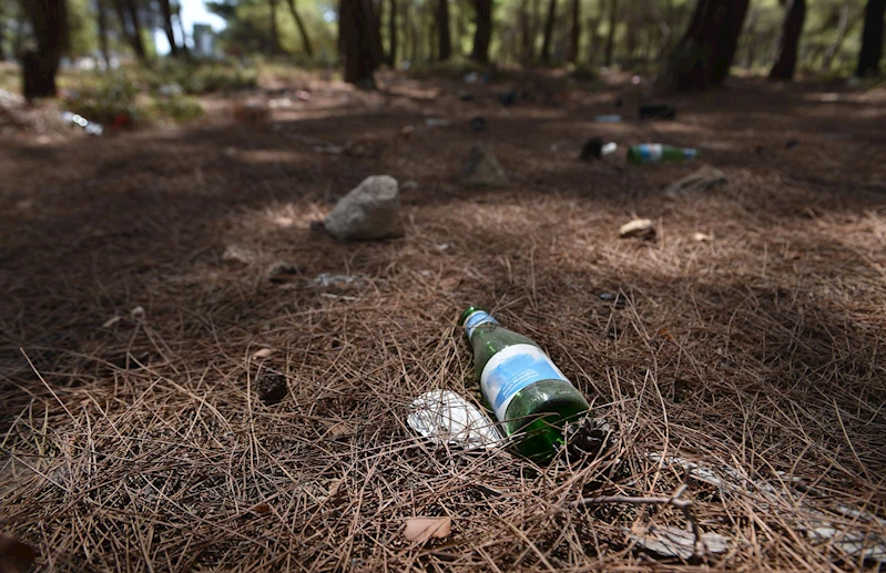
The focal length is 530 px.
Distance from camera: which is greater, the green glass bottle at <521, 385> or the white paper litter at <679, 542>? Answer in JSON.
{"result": "green glass bottle"}
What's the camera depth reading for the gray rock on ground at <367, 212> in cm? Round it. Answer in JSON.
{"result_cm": 77}
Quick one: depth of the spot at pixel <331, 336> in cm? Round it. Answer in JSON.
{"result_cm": 55}
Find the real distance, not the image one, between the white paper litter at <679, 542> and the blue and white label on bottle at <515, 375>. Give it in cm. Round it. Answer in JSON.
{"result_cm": 16}
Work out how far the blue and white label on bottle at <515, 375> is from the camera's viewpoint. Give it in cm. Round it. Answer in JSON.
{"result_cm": 43}
